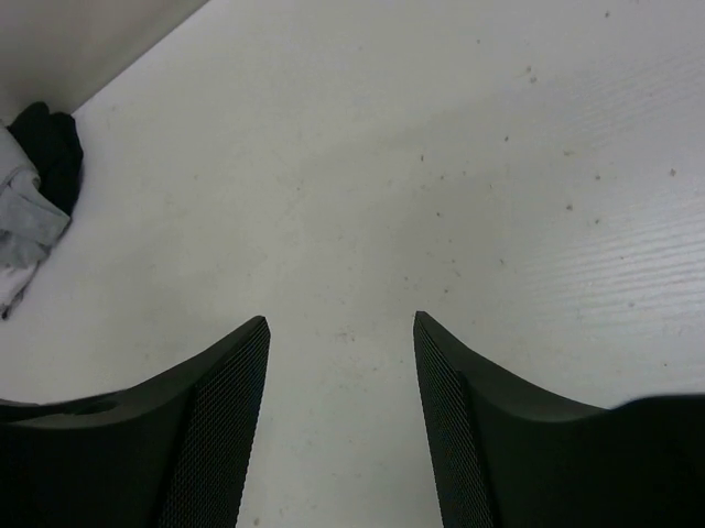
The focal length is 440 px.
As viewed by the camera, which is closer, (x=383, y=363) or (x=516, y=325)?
(x=516, y=325)

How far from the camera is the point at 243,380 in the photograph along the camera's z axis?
4.61 inches

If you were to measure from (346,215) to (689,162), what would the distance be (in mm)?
190

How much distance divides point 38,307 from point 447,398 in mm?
621

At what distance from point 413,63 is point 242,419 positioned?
0.853 feet

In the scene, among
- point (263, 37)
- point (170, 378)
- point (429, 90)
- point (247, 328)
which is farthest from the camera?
point (263, 37)

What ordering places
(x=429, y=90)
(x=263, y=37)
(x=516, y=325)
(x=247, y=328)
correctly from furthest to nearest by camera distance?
(x=263, y=37)
(x=429, y=90)
(x=516, y=325)
(x=247, y=328)

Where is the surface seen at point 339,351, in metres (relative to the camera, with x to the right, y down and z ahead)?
(-0.010, 0.055, 0.283)

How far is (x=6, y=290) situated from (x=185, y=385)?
636 millimetres

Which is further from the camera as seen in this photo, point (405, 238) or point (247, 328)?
point (405, 238)

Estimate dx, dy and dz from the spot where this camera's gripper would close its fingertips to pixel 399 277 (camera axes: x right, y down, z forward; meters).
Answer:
(0.033, -0.013, 0.120)

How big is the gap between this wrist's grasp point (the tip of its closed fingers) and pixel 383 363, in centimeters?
12.4

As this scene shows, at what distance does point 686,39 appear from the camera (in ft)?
0.674

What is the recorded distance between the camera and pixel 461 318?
0.242 meters

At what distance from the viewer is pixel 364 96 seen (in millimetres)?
310

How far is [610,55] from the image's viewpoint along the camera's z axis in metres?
0.223

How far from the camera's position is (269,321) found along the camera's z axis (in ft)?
1.056

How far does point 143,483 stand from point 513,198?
222 millimetres

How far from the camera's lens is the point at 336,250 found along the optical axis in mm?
299

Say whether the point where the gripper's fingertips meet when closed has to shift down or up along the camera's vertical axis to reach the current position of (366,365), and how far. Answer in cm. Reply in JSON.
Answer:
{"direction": "down", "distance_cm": 4.2}

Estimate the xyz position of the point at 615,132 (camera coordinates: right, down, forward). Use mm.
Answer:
(131, -68, 215)

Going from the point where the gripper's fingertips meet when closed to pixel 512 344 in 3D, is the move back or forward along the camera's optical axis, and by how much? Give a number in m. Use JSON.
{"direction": "forward", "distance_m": 0.076}

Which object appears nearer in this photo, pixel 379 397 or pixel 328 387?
pixel 379 397

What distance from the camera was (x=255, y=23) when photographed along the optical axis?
1.306 ft

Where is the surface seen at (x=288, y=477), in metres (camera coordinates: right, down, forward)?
(-0.044, 0.141, 0.288)

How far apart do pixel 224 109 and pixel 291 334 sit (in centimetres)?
22.9

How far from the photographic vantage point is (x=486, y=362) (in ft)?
0.325
